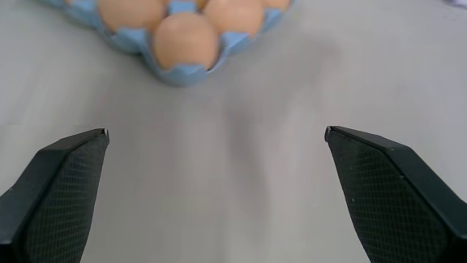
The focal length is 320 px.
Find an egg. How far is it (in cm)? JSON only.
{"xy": [185, 38], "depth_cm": 19.8}
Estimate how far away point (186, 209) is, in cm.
15.7
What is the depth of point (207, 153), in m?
0.181
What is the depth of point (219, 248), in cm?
14.5
